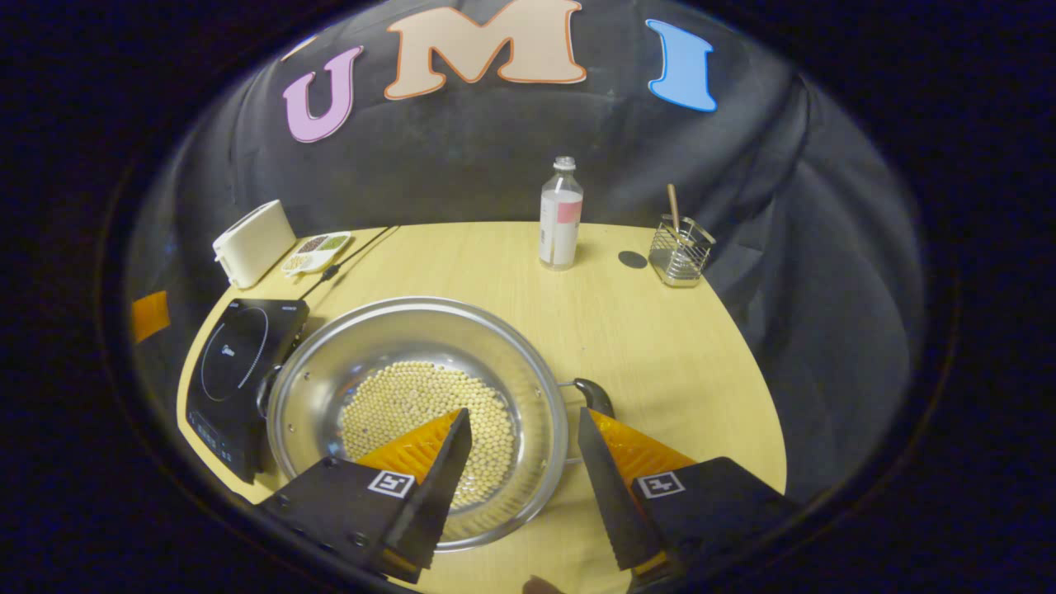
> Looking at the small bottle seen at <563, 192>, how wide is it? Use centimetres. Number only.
5.5
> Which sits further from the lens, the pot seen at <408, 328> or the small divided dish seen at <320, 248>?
small divided dish
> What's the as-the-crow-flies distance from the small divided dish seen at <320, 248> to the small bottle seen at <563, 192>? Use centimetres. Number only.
54.8
